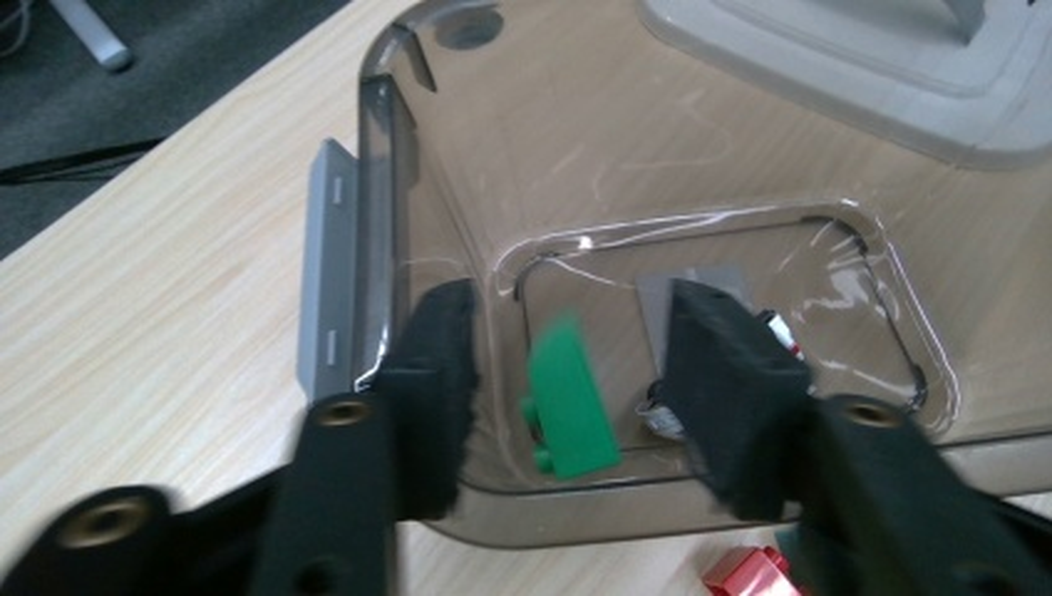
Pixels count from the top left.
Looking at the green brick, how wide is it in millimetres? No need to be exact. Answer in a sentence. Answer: It's about 33 millimeters across.
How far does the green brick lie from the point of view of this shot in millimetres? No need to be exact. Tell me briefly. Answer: Somewhere near 234 millimeters.
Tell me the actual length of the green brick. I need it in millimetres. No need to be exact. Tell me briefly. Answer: Probably 64 millimeters.
